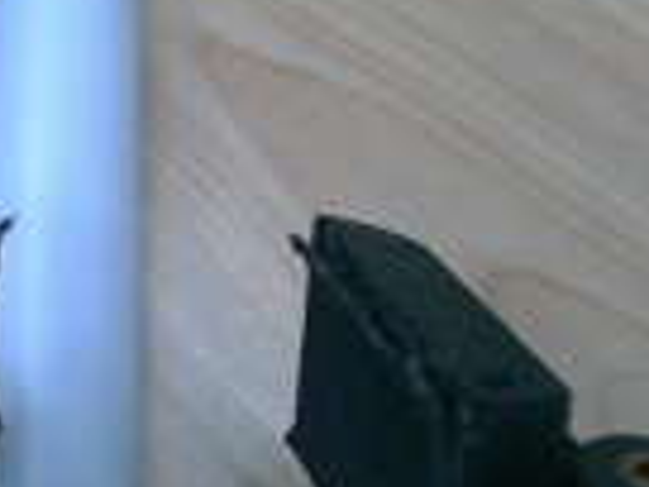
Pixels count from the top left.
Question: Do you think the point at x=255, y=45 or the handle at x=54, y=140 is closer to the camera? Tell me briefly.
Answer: the handle at x=54, y=140

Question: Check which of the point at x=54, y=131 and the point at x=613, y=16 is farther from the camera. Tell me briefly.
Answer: Farther: the point at x=613, y=16

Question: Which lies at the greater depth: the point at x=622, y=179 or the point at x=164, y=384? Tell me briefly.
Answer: The point at x=622, y=179 is further.

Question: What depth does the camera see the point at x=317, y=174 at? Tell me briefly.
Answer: The depth is 15.6 centimeters.

